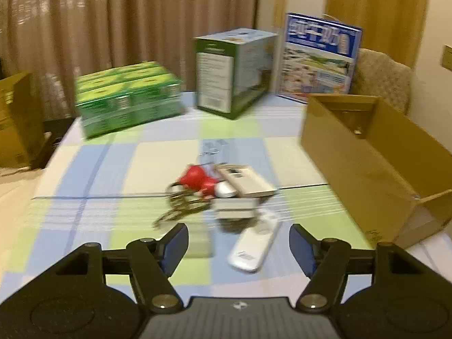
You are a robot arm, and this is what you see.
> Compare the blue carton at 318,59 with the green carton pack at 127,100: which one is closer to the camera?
green carton pack
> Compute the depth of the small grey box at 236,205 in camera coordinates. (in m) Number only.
0.352
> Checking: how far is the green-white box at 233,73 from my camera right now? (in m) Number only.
0.574
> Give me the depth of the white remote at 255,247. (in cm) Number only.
34.2
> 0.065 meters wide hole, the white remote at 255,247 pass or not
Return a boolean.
True
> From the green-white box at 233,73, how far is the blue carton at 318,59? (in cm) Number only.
28.0
